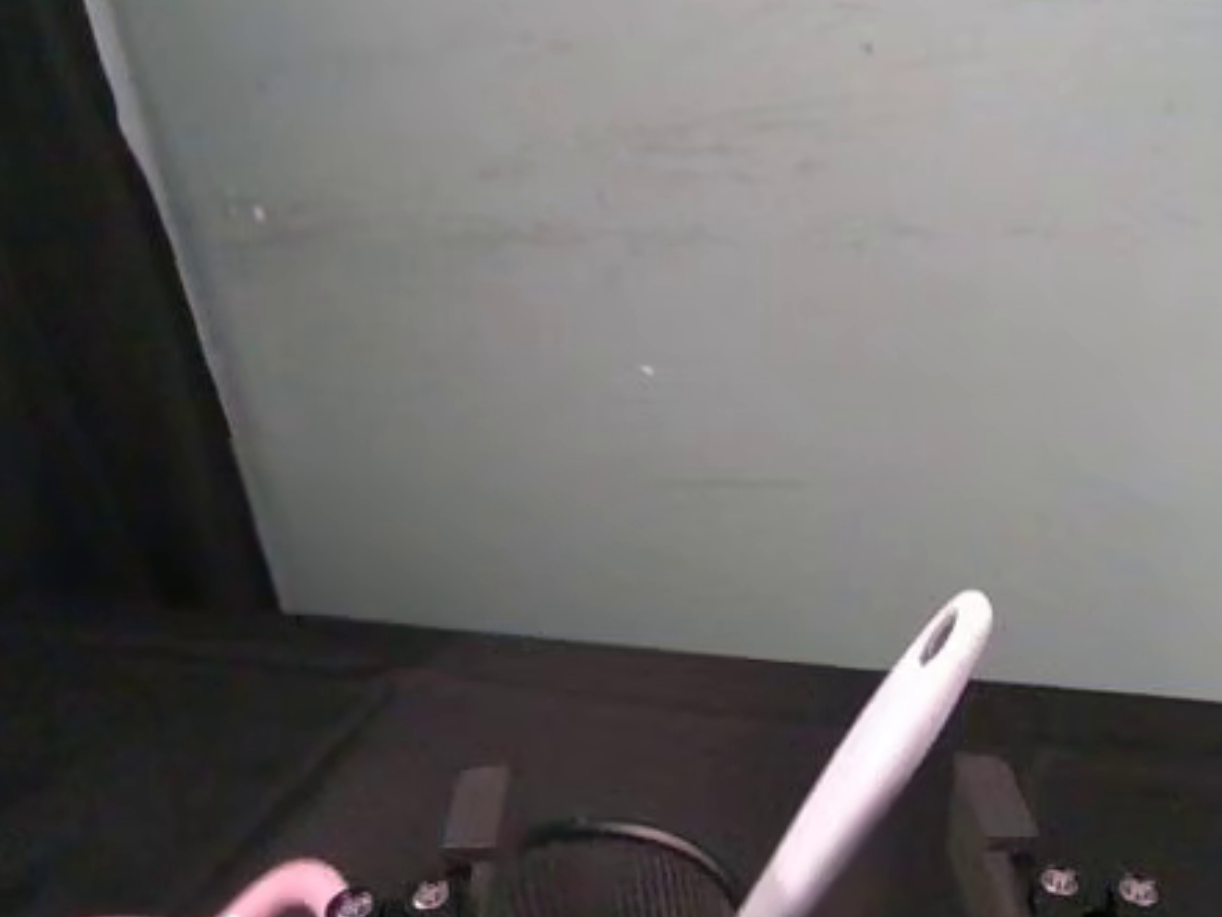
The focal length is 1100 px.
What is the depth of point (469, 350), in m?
0.857
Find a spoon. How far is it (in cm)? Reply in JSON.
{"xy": [840, 813], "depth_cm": 19.2}
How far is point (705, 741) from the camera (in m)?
0.445
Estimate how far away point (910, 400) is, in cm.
74.4
